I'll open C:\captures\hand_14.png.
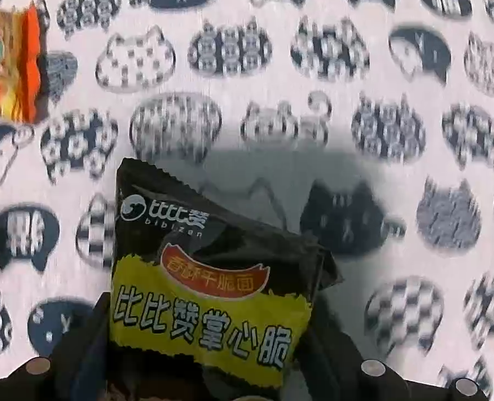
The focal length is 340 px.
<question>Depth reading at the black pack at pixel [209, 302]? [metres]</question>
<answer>The black pack at pixel [209, 302] sits about 0.095 m away.</answer>
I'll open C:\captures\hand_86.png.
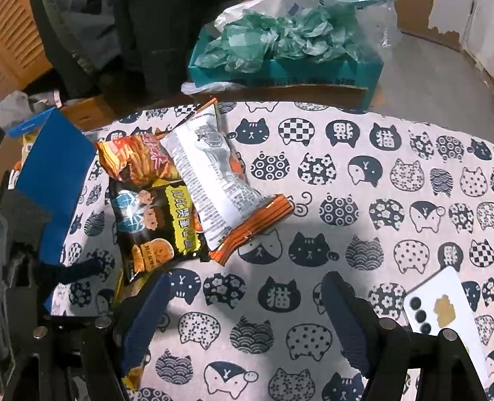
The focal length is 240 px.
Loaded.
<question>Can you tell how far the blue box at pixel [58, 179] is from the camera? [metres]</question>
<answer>It's 0.256 m away.</answer>
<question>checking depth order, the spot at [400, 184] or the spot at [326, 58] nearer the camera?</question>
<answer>I'd say the spot at [400, 184].</answer>
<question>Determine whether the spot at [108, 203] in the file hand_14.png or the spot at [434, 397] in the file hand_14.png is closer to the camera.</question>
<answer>The spot at [434, 397] in the file hand_14.png is closer.</answer>
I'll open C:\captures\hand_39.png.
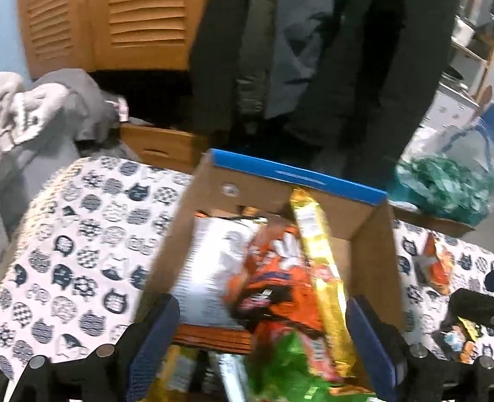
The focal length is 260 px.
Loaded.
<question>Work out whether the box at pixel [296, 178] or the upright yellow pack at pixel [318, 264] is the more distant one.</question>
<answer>I'd go with the box.</answer>
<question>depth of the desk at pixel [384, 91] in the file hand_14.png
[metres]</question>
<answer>0.155 m or so.</answer>
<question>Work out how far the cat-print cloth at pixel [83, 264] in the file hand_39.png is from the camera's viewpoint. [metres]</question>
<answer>Roughly 0.323 m.</answer>
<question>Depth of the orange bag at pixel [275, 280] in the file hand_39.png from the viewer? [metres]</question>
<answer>I'd estimate 0.242 m.</answer>
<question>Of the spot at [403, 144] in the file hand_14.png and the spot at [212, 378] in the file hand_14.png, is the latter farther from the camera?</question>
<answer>No.</answer>
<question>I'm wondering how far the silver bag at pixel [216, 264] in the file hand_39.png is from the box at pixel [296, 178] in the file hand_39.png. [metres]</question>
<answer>Close to 0.150 m.</answer>
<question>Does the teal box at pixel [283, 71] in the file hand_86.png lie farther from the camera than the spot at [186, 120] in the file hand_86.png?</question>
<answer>Yes.</answer>
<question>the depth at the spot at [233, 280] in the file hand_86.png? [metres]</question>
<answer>Depth: 0.221 m.</answer>
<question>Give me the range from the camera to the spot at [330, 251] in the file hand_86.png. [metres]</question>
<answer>Depth: 0.218 m.</answer>
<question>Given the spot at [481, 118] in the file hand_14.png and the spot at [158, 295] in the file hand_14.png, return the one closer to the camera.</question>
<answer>The spot at [158, 295] in the file hand_14.png sits closer.</answer>
